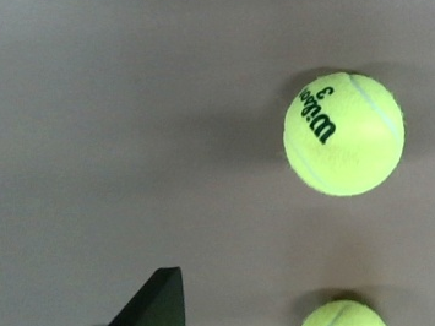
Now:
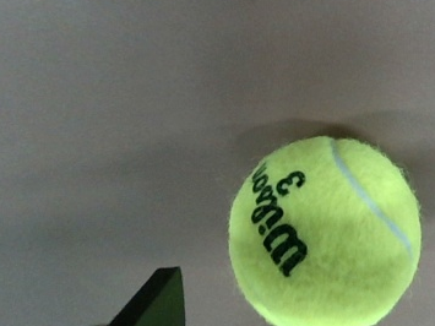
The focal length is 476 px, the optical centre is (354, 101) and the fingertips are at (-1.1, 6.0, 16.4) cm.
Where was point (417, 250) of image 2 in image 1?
[401, 136]
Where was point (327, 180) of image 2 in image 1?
[347, 91]
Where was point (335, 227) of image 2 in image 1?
[352, 115]
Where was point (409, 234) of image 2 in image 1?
[396, 125]
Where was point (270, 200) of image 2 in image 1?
[312, 102]
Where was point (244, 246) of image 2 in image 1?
[296, 132]
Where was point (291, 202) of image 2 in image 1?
[325, 102]
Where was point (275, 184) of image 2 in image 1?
[315, 94]
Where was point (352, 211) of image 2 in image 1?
[361, 107]
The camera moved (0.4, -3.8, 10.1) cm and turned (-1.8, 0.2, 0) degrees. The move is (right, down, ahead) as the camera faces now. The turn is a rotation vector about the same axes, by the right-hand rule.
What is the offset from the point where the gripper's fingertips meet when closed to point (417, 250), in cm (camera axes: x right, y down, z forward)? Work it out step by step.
In image 1: (401, 136)
Lens distortion: small
Without the rotation = (401, 136) rotated by (1.8, -0.2, 0) degrees = (399, 121)
Disparity in y = 121 − 250 = -129 px
Pixels from centre = 121 − 101 = 20 px
Depth = (focal length × move down − pixels from centre × move ahead) ÷ disparity = (476 × (-3.8) − 20 × 10.1) ÷ (-129) = (-1808.8 − 202) ÷ (-129) = -2010.8 ÷ (-129) = 15.6 cm
Right of the camera = (x − centre x) × depth ÷ focal length = (417 − 354) × 15.6 ÷ 476 = 2.1 cm
Down from the camera = (y − centre y) × depth ÷ focal length = (250 − 101) × 15.6 ÷ 476 = 4.9 cm
From the fingertips = (right, down, depth) − fingertips = (2.1, 4.9, 15.6) − (-1.1, 6.0, 16.4) = (3.2, -1.1, -0.8) cm
Between the fingers? maybe
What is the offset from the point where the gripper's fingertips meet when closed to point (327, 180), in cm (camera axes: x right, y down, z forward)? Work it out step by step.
In image 1: (347, 91)
Lens distortion: small
Without the rotation = (347, 91) rotated by (1.8, -0.2, 0) degrees = (345, 76)
Disparity in y = 76 − 180 = -104 px
Pixels from centre = 76 − 101 = -25 px
Depth = (focal length × move down − pixels from centre × move ahead) ÷ disparity = (476 × (-3.8) − (-25) × 10.1) ÷ (-104) = (-1808.8 − (-252.5)) ÷ (-104) = -1556.3 ÷ (-104) = 15.0 cm
Right of the camera = (x − centre x) × depth ÷ focal length = (327 − 354) × 15.0 ÷ 476 = -0.9 cm
Down from the camera = (y − centre y) × depth ÷ focal length = (180 − 101) × 15.0 ÷ 476 = 2.5 cm
From the fingertips = (right, down, depth) − fingertips = (-0.9, 2.5, 15.0) − (-1.1, 6.0, 16.4) = (0.2, -3.5, -1.4) cm
Between the fingers? no
